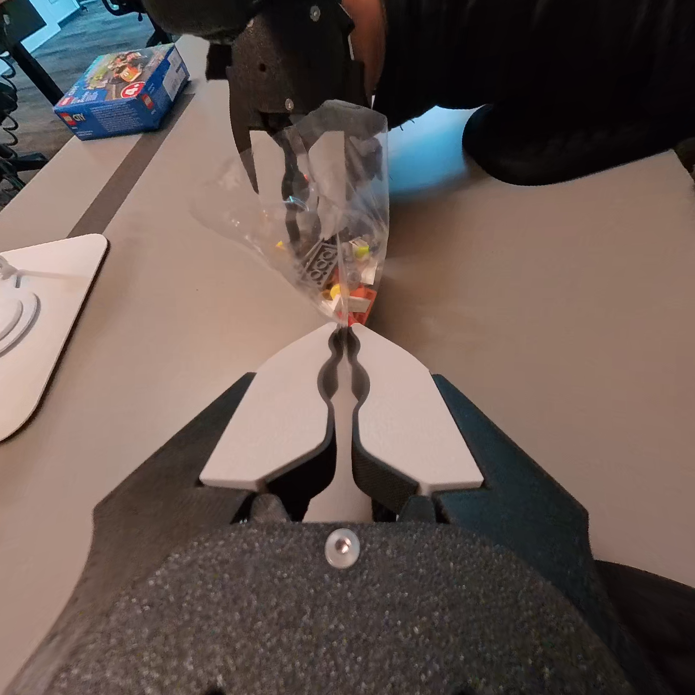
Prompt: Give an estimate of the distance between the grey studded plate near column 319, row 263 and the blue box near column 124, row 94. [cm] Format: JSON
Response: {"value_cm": 49.0}

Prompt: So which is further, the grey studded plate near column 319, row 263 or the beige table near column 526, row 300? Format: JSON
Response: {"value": "beige table"}

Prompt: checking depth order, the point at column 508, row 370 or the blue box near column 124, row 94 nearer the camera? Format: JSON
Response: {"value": "point at column 508, row 370"}

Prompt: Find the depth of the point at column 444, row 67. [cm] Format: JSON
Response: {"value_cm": 21.9}

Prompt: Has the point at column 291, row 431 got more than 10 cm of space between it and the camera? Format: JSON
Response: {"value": false}

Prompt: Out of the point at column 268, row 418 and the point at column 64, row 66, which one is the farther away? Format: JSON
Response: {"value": "point at column 64, row 66"}

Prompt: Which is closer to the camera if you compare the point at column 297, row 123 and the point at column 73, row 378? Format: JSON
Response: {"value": "point at column 297, row 123"}

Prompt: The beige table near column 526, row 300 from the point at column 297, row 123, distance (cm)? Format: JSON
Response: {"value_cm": 19.5}

